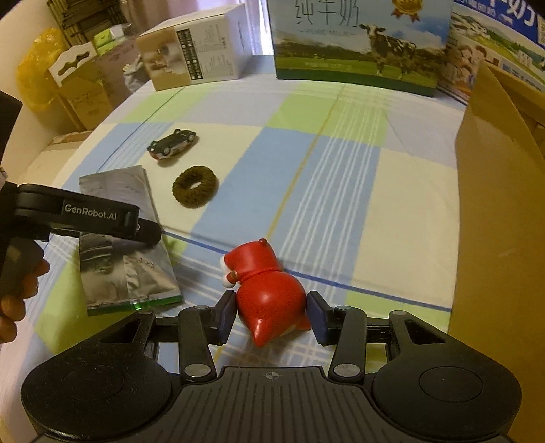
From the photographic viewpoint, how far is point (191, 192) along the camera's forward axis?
23.4cm

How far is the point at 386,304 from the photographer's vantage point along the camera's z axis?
6.83 inches

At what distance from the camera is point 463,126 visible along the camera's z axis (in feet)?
0.726

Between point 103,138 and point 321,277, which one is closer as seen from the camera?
point 321,277

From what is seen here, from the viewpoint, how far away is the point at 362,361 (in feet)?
0.202

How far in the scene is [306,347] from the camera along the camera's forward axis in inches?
6.50

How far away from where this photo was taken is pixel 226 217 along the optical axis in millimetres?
232

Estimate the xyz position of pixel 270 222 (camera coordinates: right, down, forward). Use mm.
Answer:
(-1, -13, 224)

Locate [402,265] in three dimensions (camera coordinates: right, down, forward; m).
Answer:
(0.106, 0.024, 0.188)

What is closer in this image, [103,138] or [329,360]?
[329,360]

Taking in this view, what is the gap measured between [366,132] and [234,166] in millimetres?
164

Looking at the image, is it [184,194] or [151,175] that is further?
[151,175]

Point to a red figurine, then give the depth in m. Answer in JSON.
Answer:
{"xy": [268, 292], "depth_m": 0.123}

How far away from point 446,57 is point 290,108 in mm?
305

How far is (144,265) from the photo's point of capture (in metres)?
0.187

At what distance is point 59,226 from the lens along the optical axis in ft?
0.340

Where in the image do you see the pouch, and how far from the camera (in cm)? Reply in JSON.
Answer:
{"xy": [125, 272], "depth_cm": 17.7}

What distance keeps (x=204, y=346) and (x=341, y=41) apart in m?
0.408

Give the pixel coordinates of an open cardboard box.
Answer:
(501, 204)

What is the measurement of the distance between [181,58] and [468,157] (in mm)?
461
